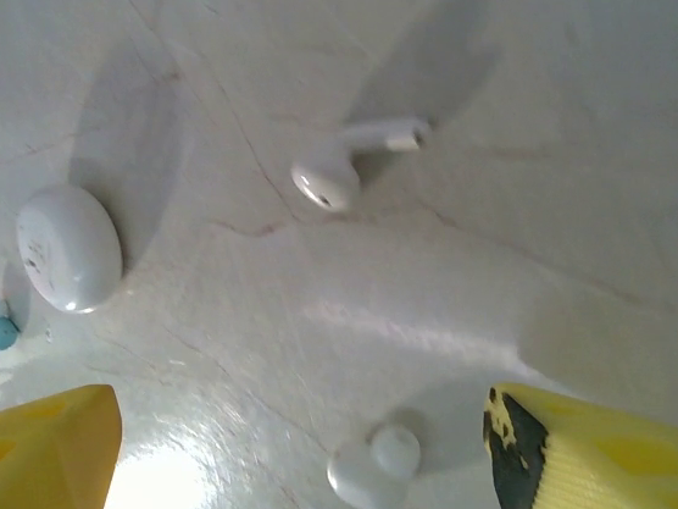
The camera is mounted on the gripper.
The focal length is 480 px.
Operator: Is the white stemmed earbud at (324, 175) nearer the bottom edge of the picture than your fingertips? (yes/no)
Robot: No.
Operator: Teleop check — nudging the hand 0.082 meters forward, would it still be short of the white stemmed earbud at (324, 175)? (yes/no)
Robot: No.
